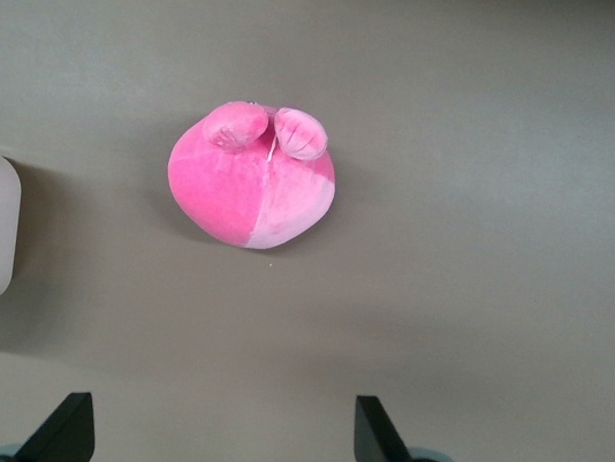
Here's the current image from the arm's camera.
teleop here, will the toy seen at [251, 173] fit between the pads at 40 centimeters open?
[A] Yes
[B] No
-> [A]
